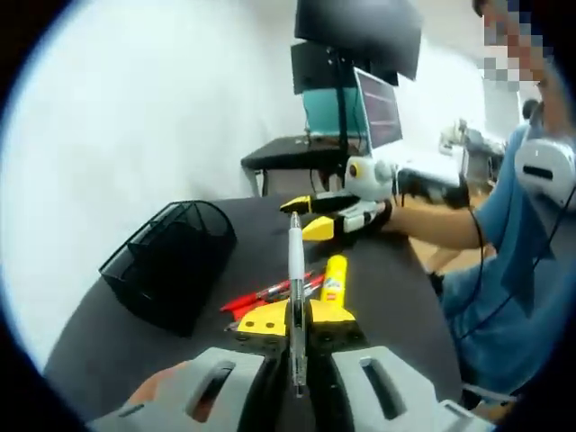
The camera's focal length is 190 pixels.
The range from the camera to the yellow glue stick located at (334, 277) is 23.1cm.
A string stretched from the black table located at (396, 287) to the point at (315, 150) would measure 98.7cm.
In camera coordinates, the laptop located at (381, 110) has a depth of 46.1cm.
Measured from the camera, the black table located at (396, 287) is 22.5cm away.
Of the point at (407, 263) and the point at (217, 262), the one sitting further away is the point at (217, 262).
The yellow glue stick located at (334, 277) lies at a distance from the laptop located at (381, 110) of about 50.4cm.
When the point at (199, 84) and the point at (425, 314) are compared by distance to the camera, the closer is the point at (425, 314).
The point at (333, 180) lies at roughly 118.3cm from the camera.
